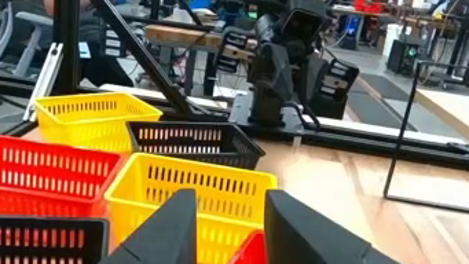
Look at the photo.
Operator: The red basket located at <17, 176> — how far ahead of the fingertips along the approach axis? Give it in centimeters. No need to be exact.
Robot: About 35 cm.
Operator: Relative to the hand, does the red basket located at <17, 176> fall on the left or right?
Robot: Should be left.
Operator: Before grasping the black basket located at <7, 257>, what lateral and vertical alignment move is needed? Give it in centimeters. No need to be exact.
Robot: Go 15 cm left and 15 cm down.
Operator: How far do the arm's fingertips sit from the skewed yellow basket located at <154, 175>? Give it in centimeters. No need to be exact.
Robot: Roughly 38 cm.
Operator: In the approach direction, what's the distance between the fingertips and the black basket located at <7, 257>? Give it in centimeters. No need to be exact.
Robot: 20 cm more.
